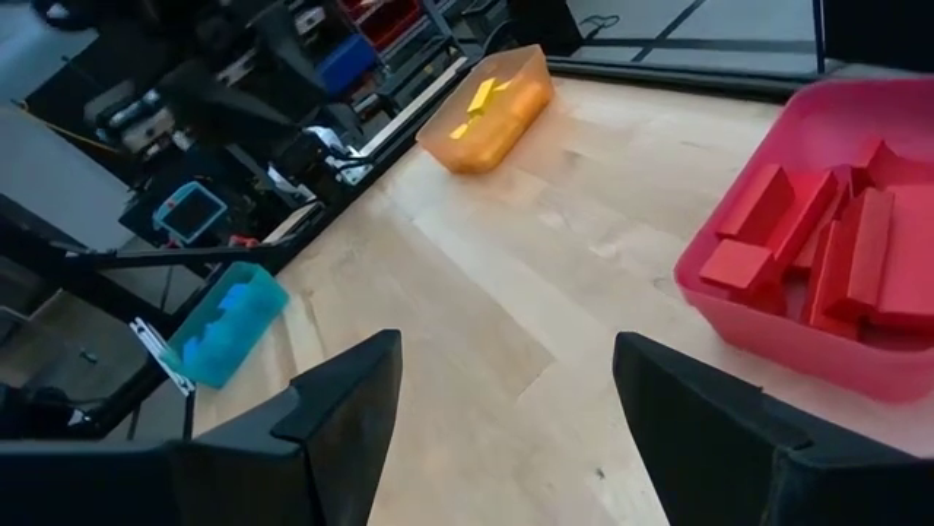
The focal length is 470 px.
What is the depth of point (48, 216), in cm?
432.3
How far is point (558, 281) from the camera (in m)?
0.43
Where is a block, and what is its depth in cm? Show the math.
Location: (766, 197)
Edge pixels: (740, 195), (779, 222)
Size in pixels = √((779 - 740)² + (222 - 195)²) = 47 px
True size ≈ 3.2 cm
Depth = focal length × true size / size in pixels = 470 × 3.2 / 47 = 32.0 cm
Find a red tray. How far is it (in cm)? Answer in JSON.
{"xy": [841, 114], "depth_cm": 31.4}
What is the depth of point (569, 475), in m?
0.31
